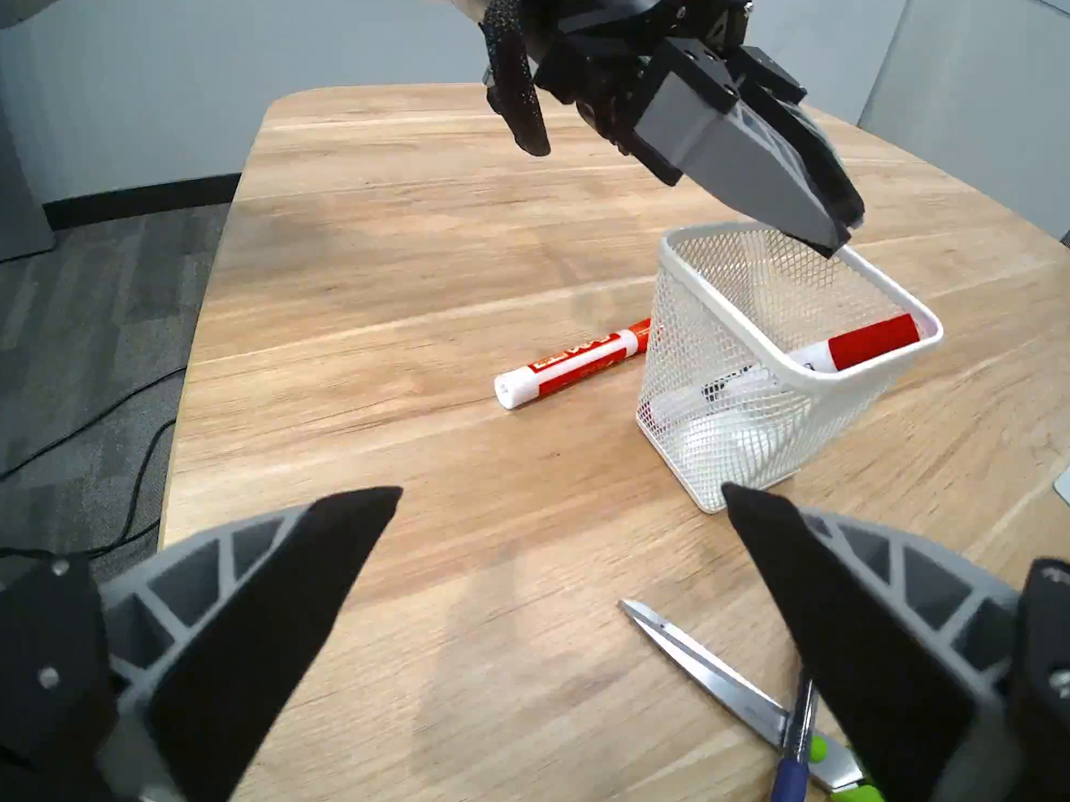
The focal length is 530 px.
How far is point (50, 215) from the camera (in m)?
1.519
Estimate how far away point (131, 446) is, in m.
1.027
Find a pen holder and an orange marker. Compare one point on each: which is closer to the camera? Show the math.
Pen holder: pixel (733, 411), depth ≈ 20.4 cm
Orange marker: pixel (579, 362), depth ≈ 29.6 cm
Depths: 20.4 < 29.6
Answer: pen holder
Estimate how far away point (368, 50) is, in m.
1.681
